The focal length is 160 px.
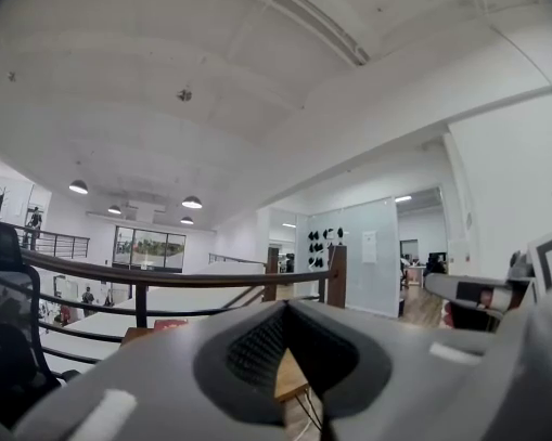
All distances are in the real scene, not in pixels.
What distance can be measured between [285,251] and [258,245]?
66.69 inches

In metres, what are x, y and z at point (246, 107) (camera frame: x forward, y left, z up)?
(2.486, 0.516, 1.961)

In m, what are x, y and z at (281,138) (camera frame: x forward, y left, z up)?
(2.785, -0.094, 1.507)

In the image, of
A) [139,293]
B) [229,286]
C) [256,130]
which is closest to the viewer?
[139,293]

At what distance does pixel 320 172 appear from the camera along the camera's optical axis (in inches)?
74.02

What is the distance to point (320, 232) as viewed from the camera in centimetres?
439.4

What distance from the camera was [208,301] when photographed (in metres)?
2.113

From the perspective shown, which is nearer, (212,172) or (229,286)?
(229,286)

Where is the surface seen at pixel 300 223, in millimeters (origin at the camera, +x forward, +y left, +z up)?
(4724, -732, -95)

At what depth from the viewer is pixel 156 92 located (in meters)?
1.923

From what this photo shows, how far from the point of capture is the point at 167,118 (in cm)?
249.9

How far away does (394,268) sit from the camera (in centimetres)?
258.8

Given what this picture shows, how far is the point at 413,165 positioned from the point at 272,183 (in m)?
2.735

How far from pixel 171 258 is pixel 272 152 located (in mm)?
5368

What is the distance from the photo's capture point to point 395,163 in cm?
276.1

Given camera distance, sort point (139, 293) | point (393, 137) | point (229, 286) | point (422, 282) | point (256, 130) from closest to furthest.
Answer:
point (139, 293), point (229, 286), point (393, 137), point (256, 130), point (422, 282)

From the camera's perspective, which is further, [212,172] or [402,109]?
[212,172]

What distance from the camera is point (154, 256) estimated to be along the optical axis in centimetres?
526.0

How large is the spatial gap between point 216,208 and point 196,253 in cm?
184.3

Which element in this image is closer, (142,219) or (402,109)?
(402,109)

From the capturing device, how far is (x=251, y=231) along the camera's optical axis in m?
4.032

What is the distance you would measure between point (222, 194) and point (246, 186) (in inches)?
83.20

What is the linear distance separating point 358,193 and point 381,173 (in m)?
0.666
